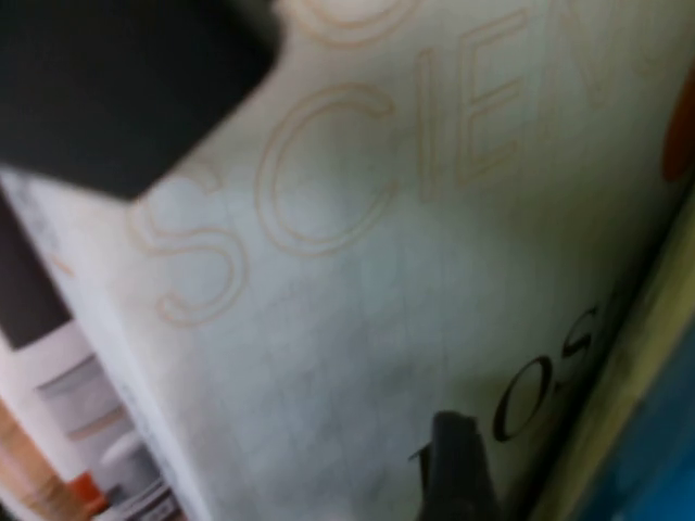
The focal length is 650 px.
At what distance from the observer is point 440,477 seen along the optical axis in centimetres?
8.5

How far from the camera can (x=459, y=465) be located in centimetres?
8.8
